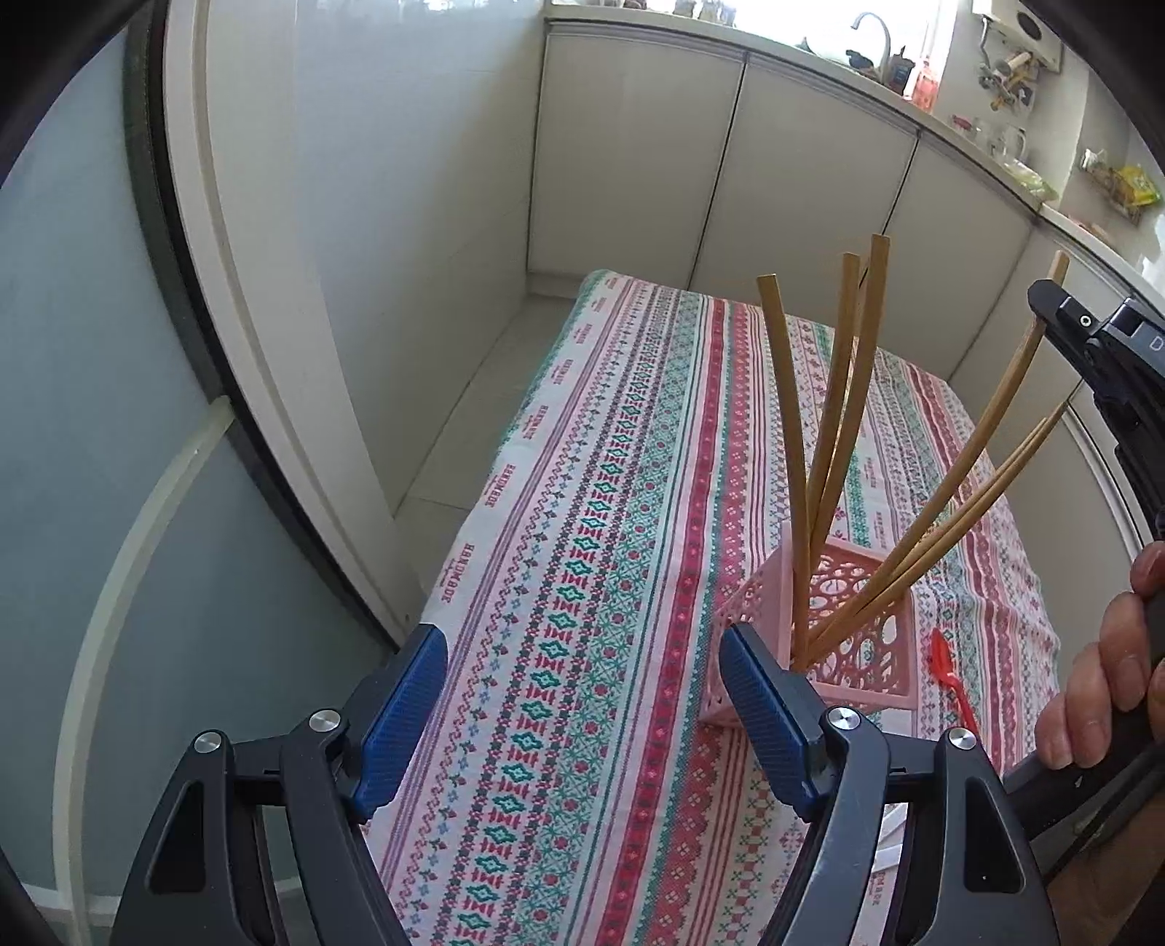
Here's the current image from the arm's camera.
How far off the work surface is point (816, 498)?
It's 122 mm up.

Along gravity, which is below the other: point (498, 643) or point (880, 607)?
Point (498, 643) is lower.

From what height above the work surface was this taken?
The camera is at 243 mm.

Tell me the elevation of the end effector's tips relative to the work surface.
The tips are 117 mm up.

